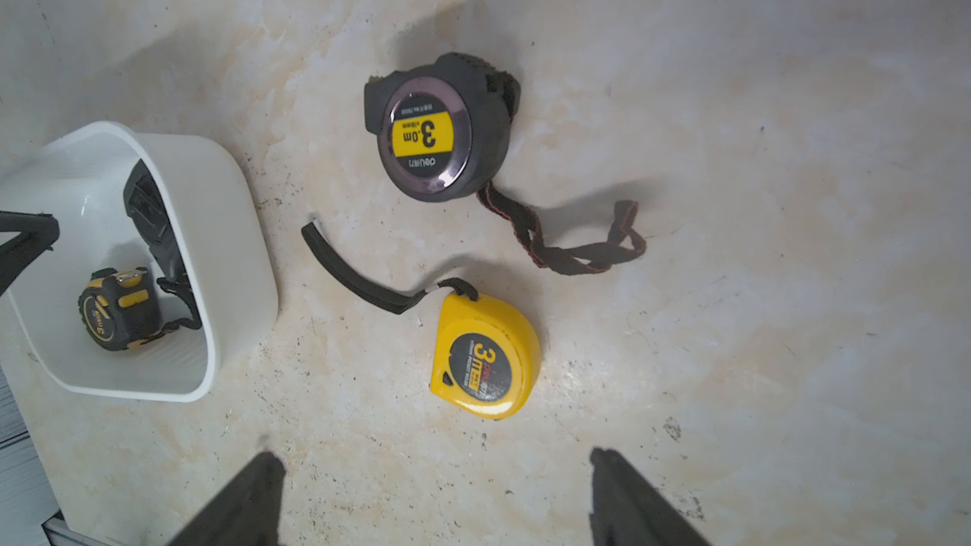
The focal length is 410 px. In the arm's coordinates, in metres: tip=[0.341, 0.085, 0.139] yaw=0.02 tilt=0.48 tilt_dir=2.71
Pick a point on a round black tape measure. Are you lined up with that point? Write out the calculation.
Round black tape measure: at (441, 109)
Going straight down, the gripper lands at: (550, 272)
Gap right in the picture ~ -0.043 m
Gap up in the picture ~ 0.075 m
Picture right, in the arm's axes = (cos(yaw), sin(yaw)) = (cos(0.02), sin(0.02)) = (1.000, 0.020)
Picture up, in the arm's axes = (-sin(yaw), cos(yaw)) = (-0.020, 1.000)
Move = gap right * picture right + gap up * picture up = -0.043 * (1.000, 0.020) + 0.075 * (-0.020, 1.000) = (-0.044, 0.074) m
Goal = tip + move = (0.341, 0.085) + (-0.044, 0.074) = (0.297, 0.159) m
Length of the move = sqrt((-0.044)**2 + 0.074**2) = 0.086 m
Lined up (within 0.02 m)? 0.086 >= 0.02, so no
